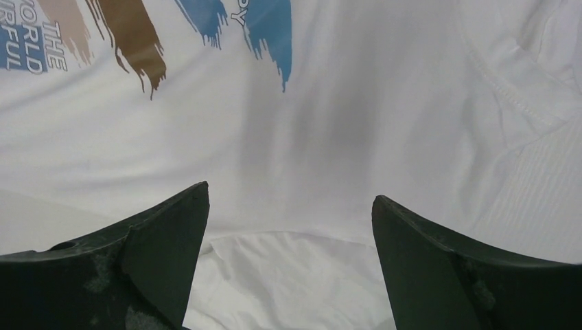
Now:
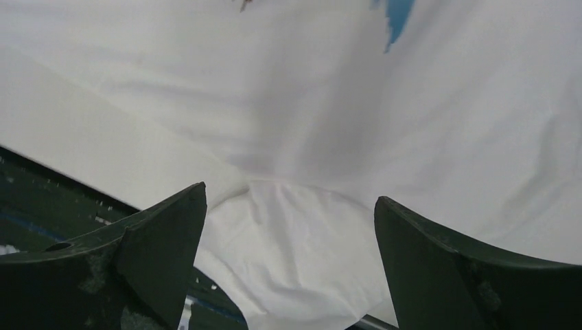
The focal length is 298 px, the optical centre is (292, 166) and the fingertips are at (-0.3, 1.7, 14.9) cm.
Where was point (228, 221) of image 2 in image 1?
[203, 279]
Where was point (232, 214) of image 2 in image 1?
[205, 273]
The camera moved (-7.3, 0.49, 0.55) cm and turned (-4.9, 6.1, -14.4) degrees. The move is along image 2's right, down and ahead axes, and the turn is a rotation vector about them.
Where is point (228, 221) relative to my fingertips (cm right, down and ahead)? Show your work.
Same point in image 1: (203, 279)
Lens distortion: small
Corrected for the turn = (203, 279) rotated by (4.9, -6.1, 14.4) degrees = (147, 225)
Parallax in x = 147 − 228 = -81 px
Pixels from centre = 147 − 292 = -145 px
Depth = (focal length × move right − pixels from centre × move ahead) ÷ parallax = (298 × (-7.3) − (-145) × 0.55) ÷ (-81) = (-2175.4 − (-79.75)) ÷ (-81) = -2095.65 ÷ (-81) = 25.9 cm
Right of the camera = (x − centre x) × depth ÷ focal length = (228 − 292) × 25.9 ÷ 298 = -5.6 cm
Down from the camera = (y − centre y) × depth ÷ focal length = (221 − 166) × 25.9 ÷ 298 = 4.8 cm
Offset = (right, down, depth) − fingertips = (-5.6, 4.8, 25.9) − (-0.3, 1.7, 14.9) = (-5.3, 3.1, 11.0) cm
Is that point where the fingertips would close? no
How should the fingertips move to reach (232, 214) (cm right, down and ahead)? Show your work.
Same point in image 1: (205, 273)
Lens distortion: small
Corrected for the turn = (205, 273) rotated by (4.9, -6.1, 14.4) degrees = (151, 220)
Parallax in x = 151 − 232 = -81 px
Pixels from centre = 151 − 292 = -141 px
Depth = (focal length × move right − pixels from centre × move ahead) ÷ parallax = (298 × (-7.3) − (-141) × 0.55) ÷ (-81) = (-2175.4 − (-77.55)) ÷ (-81) = -2097.85 ÷ (-81) = 25.9 cm
Right of the camera ≈ -5.3 cm
Down from the camera ≈ 4.3 cm
Offset = (right, down, depth) − fingertips = (-5.3, 4.3, 25.9) − (-0.3, 1.7, 14.9) = (-5.0, 2.6, 11.0) cm
Is that point where the fingertips would close? no
